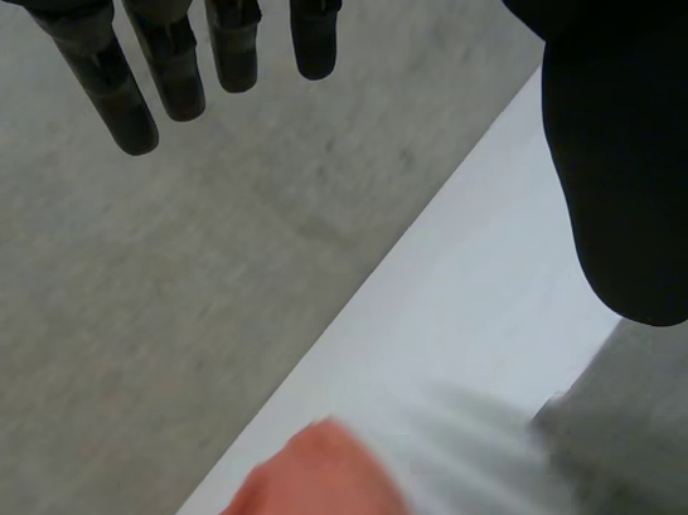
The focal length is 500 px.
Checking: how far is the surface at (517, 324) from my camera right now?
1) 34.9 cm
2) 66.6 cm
1
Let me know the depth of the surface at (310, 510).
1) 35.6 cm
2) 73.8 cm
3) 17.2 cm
1
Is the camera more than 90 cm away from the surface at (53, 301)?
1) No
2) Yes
1
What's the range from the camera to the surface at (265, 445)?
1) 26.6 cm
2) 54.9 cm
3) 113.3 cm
2
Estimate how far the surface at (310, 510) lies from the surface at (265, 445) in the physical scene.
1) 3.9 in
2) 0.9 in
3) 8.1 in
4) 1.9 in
3
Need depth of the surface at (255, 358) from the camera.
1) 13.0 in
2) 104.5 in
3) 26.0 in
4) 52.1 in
3
